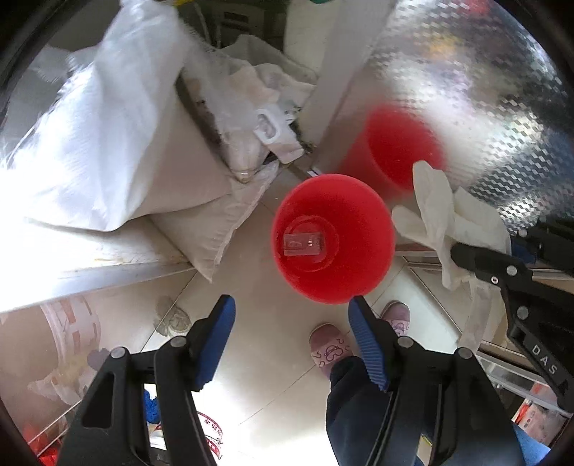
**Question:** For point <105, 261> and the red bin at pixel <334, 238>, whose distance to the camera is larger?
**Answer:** The red bin at pixel <334, 238>.

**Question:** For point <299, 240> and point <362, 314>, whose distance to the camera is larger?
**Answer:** Point <299, 240>.

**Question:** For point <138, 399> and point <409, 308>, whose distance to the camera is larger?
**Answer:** Point <409, 308>.

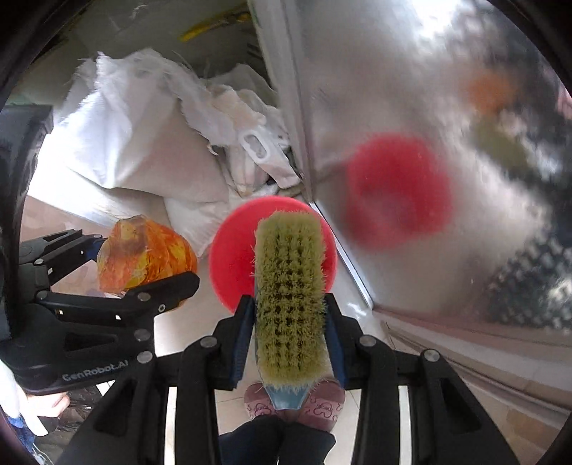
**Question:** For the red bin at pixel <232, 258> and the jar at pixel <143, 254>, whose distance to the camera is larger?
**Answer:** The red bin.

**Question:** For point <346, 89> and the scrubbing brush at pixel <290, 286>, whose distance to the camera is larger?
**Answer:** Point <346, 89>.

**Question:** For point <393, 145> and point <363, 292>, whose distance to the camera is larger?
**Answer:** Point <363, 292>.

